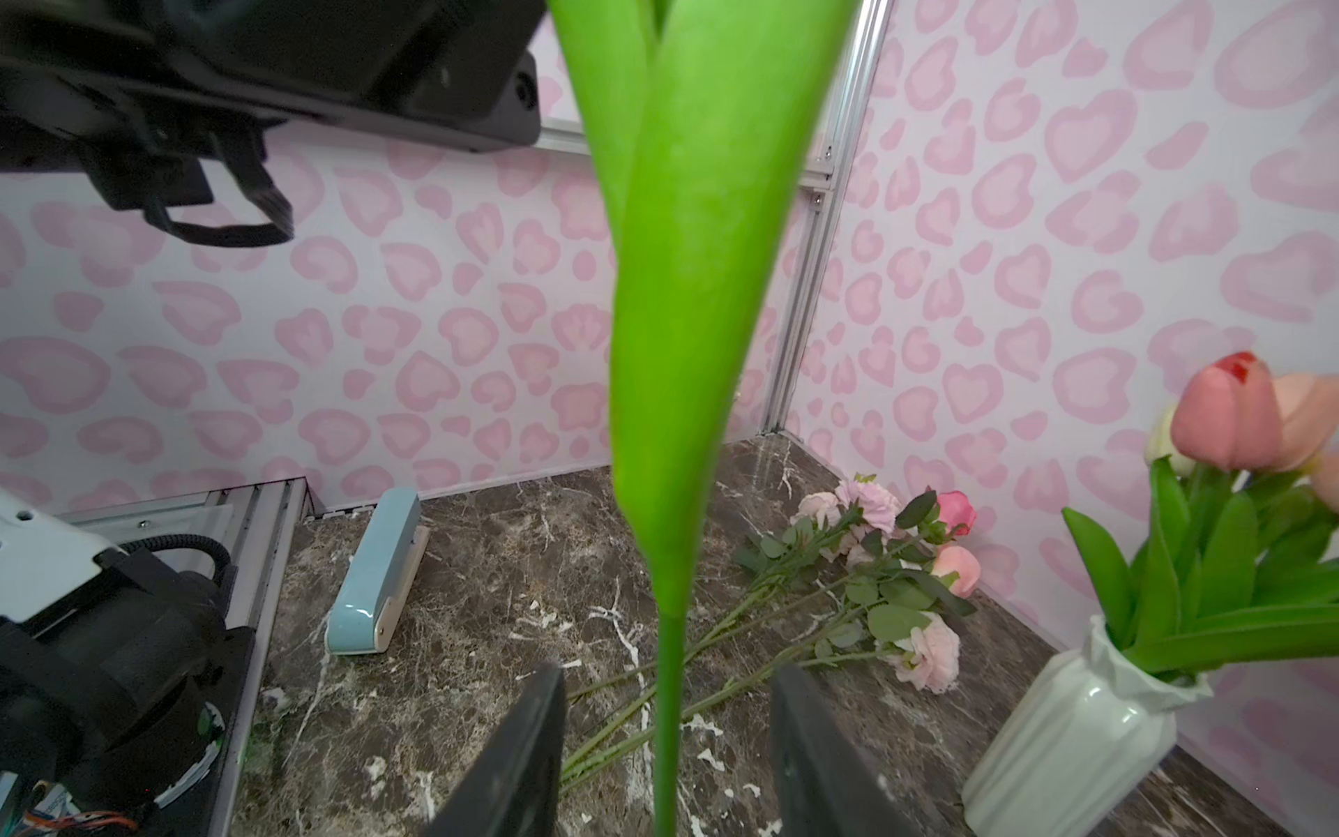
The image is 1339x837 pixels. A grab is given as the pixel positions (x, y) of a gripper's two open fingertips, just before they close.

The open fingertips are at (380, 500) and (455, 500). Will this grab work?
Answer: No

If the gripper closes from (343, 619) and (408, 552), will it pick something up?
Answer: No

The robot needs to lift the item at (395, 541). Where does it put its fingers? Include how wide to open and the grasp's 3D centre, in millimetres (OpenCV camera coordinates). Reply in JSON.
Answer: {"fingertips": [[342, 568], [424, 570]], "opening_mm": 73, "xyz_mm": [-263, 130, 439]}

